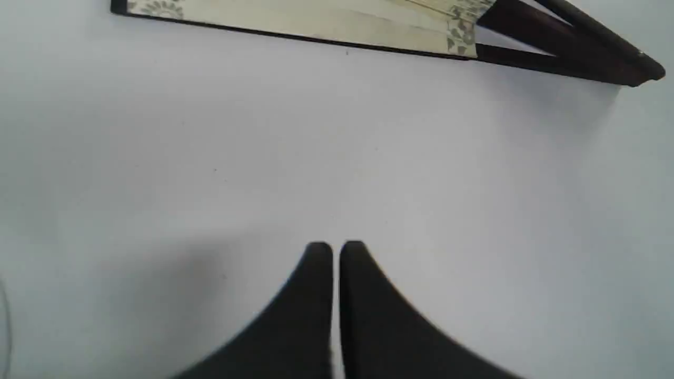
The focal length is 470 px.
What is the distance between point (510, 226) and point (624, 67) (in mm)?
139

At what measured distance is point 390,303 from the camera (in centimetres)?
8.5

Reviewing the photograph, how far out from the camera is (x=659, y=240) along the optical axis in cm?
31.7

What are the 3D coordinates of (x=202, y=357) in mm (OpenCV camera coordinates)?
(-55, 84, 204)

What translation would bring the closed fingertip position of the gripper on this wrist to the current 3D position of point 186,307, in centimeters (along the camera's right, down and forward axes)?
(-6.4, 3.4, 8.5)

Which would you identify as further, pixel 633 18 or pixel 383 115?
pixel 633 18

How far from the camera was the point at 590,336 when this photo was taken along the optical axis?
280 millimetres

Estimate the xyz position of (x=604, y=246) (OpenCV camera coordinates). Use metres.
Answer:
(0.170, 0.053, 0.298)

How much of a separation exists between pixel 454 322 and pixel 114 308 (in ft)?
0.539

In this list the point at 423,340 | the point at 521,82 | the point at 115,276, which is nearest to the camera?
the point at 423,340

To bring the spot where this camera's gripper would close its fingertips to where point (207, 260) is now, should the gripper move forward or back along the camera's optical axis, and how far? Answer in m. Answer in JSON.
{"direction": "forward", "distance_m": 0.091}

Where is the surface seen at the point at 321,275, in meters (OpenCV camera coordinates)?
(-0.002, 0.023, 0.097)

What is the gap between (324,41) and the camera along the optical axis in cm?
25.3

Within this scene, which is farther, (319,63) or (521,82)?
(521,82)

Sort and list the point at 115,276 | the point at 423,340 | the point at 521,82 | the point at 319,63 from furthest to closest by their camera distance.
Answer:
the point at 521,82, the point at 319,63, the point at 115,276, the point at 423,340

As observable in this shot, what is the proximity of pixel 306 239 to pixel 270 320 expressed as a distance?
153mm

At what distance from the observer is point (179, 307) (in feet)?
0.674

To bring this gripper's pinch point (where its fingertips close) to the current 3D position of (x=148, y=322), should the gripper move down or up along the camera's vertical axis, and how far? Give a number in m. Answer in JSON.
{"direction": "down", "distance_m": 0.038}

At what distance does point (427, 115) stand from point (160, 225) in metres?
0.152

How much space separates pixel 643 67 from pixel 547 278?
0.512 feet

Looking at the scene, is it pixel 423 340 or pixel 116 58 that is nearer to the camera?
pixel 423 340

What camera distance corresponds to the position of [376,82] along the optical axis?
258mm

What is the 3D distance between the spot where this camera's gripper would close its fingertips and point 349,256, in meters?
0.017

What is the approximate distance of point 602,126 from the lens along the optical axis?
0.318m

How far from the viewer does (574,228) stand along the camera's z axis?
0.292m

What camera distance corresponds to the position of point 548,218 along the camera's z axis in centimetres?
28.6

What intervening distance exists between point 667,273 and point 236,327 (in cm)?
28.3
